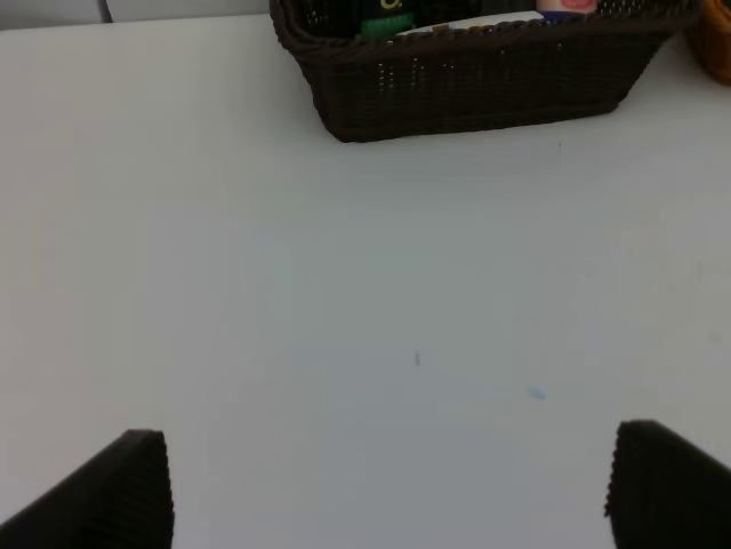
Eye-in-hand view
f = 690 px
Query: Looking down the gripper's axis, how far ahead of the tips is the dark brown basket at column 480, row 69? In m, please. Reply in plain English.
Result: The fingertips would come level with the dark brown basket at column 480, row 69 after a forward move of 0.400 m.
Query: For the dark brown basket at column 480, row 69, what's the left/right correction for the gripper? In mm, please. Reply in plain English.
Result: The lateral shift required before the jaws line up with the dark brown basket at column 480, row 69 is 74 mm to the right.
